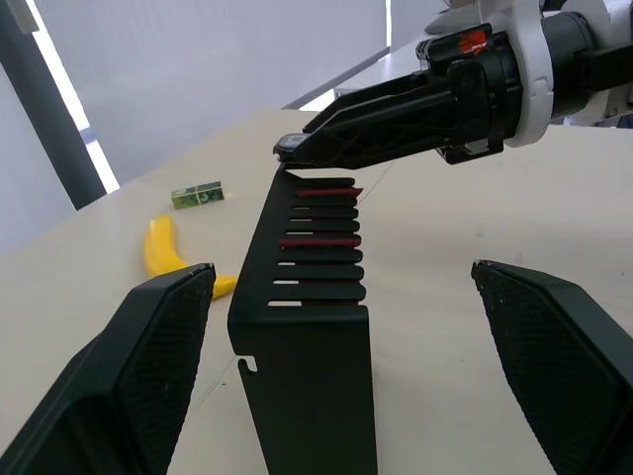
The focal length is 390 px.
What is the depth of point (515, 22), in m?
0.157
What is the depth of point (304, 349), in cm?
12.8
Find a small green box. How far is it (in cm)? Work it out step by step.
Pixel: (197, 193)
Opposite edges: (172, 200), (222, 190)
Apparent size = sqrt((222 - 172)**2 + (200 - 190)**2) = 51 px
Real size ~ 6.9 cm
Distance = focal length * real size / apparent size = 390 * 6.9 / 51 = 52.8 cm
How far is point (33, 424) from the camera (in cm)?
5.4
